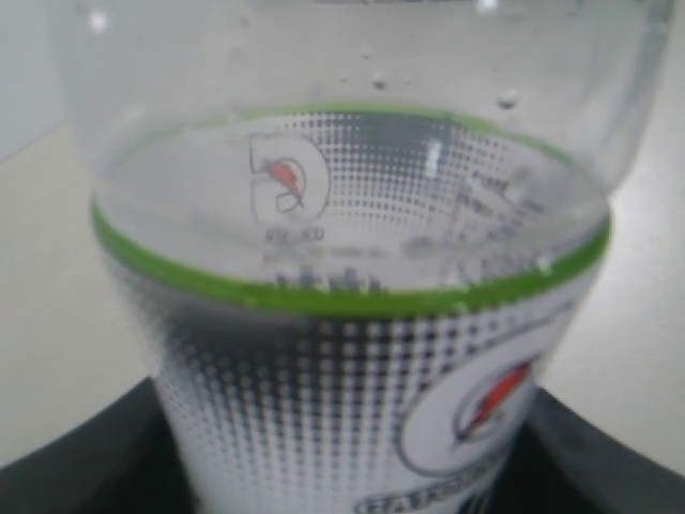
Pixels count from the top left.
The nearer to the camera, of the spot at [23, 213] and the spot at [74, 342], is the spot at [74, 342].
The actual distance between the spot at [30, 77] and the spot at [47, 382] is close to 0.276 m.
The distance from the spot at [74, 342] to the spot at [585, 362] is 0.226 m.
